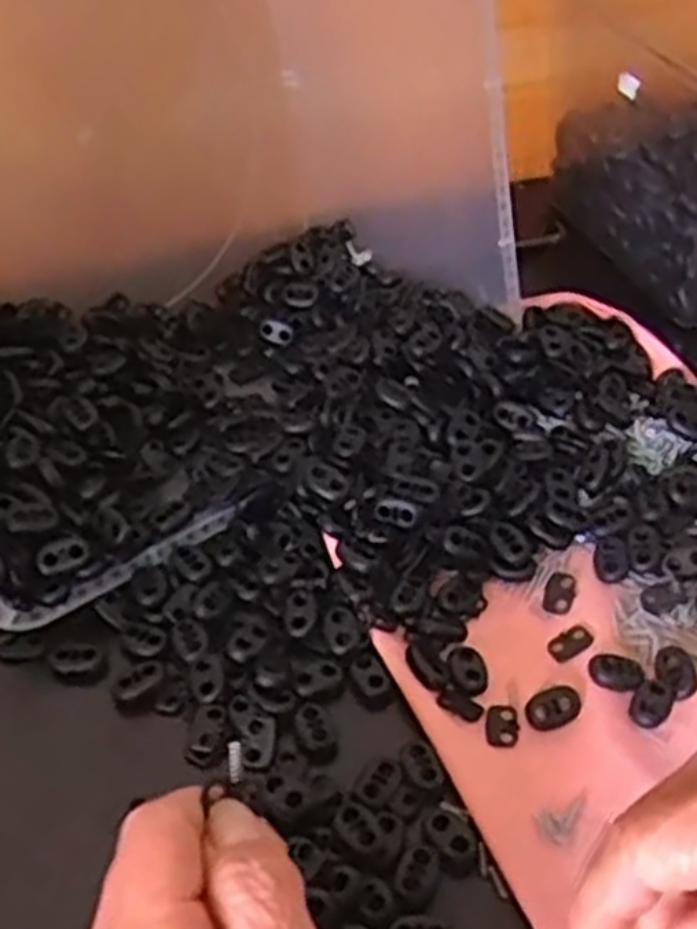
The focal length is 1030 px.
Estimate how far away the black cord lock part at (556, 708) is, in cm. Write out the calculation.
Endpoints: (524, 708), (580, 708)
Actual size ≈ 2.2 cm
Apparent size = 580 - 524 = 56 px
Depth = focal length × actual size / apparent size = 1030 × 2.2 / 56 = 40.5 cm
